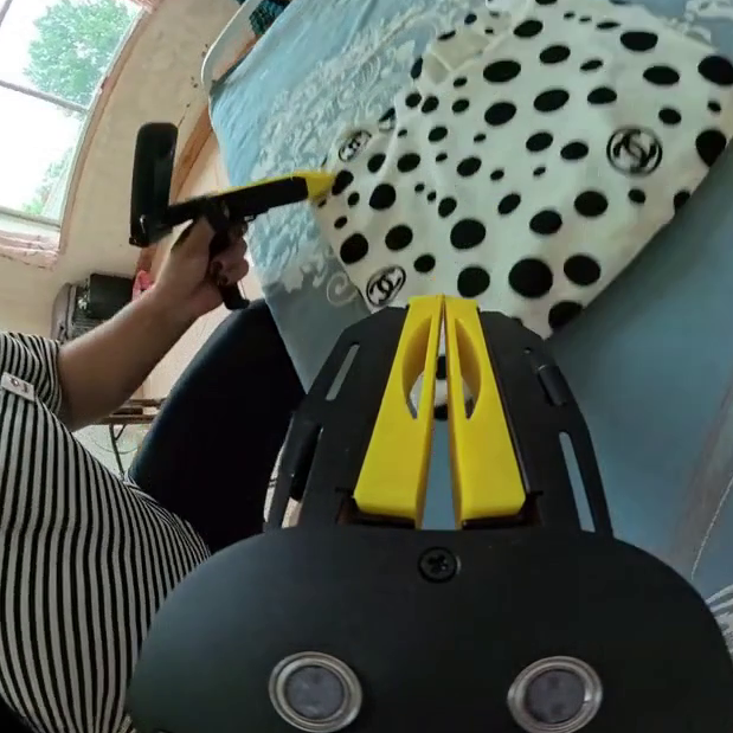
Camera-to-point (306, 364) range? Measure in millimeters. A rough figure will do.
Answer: 406
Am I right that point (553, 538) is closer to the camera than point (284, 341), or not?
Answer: yep
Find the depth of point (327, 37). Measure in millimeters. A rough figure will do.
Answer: 452
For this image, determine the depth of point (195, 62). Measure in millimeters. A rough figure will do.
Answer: 2076
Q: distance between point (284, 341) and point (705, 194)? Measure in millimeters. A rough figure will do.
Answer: 465
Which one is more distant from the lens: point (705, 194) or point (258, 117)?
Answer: point (258, 117)
